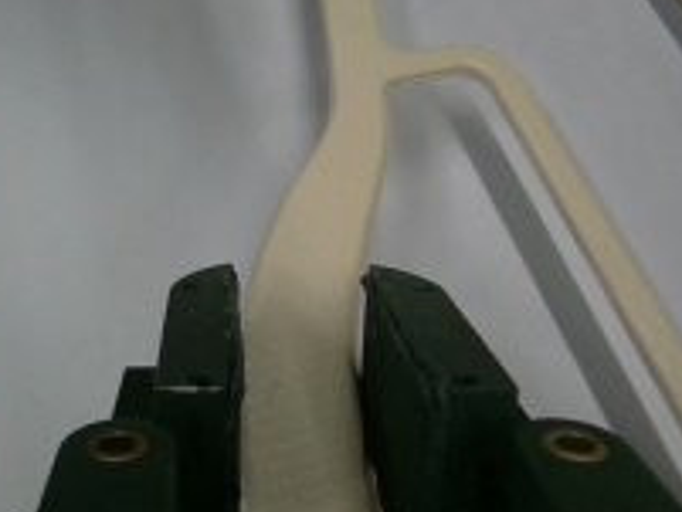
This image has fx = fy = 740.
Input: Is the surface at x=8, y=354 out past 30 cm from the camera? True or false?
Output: false
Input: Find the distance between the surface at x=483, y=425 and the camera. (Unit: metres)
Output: 0.073 m
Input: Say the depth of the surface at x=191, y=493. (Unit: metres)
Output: 0.071 m
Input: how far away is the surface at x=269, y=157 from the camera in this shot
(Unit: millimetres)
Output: 152 mm
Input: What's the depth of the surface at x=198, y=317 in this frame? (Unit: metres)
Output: 0.085 m
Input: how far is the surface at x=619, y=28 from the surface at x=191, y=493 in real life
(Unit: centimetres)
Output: 14.0 cm
